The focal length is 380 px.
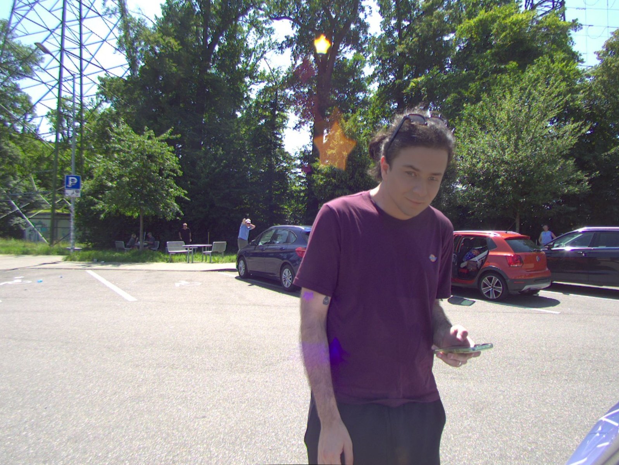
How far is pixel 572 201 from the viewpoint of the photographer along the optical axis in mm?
20159

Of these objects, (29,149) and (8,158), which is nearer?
(8,158)

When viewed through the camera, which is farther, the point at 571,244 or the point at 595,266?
the point at 571,244

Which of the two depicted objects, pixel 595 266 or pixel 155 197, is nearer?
pixel 595 266

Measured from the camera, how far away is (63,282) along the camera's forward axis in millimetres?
10293

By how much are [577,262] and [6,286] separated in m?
14.2

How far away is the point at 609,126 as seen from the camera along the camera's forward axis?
21.2 m

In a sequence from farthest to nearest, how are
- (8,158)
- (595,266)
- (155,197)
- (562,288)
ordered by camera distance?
1. (8,158)
2. (155,197)
3. (562,288)
4. (595,266)

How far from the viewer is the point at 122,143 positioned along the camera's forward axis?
57.8 ft

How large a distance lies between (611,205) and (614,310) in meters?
15.7

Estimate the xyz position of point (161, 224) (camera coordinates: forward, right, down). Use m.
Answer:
(29.77, -11.58, -0.58)

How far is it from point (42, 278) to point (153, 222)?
18190 mm

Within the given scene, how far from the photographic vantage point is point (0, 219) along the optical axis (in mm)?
43889

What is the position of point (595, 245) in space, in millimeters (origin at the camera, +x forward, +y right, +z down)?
(9365, 6905, 303)

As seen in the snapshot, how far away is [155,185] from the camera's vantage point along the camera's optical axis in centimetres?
1787

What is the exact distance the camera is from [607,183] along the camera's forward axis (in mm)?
19902

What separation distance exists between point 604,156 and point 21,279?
25.4 m

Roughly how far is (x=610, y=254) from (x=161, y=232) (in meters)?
27.7

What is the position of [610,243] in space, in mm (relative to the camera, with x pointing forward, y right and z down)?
(9172, 7101, 245)

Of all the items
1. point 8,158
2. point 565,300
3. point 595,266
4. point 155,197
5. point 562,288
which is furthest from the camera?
point 8,158

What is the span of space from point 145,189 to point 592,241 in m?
16.8

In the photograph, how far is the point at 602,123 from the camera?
20896 millimetres

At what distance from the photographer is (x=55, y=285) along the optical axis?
32.0 feet
